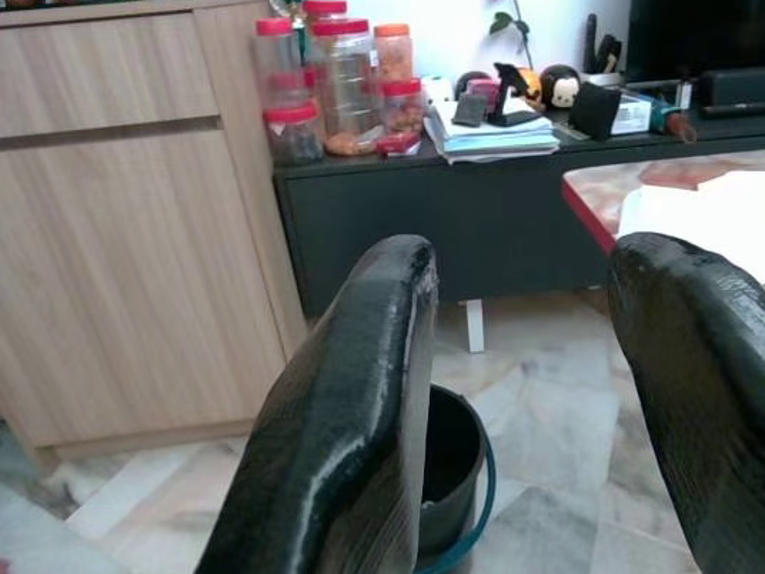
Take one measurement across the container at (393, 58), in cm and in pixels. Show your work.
Real size ≈ 10.7 cm
Endpoints: (392, 24), (395, 78)
Apparent size = √((395 − 392)² + (78 − 24)²) = 54 px
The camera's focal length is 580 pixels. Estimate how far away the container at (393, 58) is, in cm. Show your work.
Depth = focal length × real size ÷ apparent size = 580 × 10.7 ÷ 54 = 114.9 cm
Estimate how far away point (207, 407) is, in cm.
112.6
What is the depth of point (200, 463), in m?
1.165
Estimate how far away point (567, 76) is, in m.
1.346
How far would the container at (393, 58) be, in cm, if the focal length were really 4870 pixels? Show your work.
Depth = focal length × real size ÷ apparent size = 4870 × 10.7 ÷ 54 = 965.0 cm
